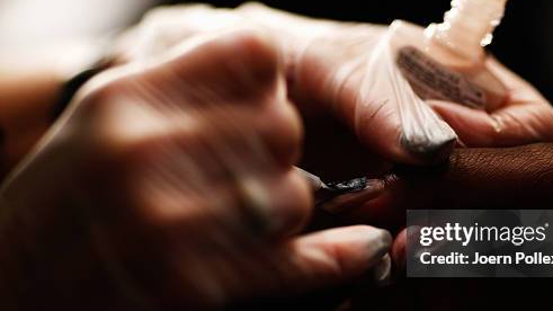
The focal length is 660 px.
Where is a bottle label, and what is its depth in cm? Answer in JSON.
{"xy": [437, 79], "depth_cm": 18.4}
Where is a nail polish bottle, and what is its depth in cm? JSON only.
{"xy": [454, 50], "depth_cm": 18.5}
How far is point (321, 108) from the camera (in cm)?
20.9
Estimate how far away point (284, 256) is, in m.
0.13
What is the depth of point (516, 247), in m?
0.16
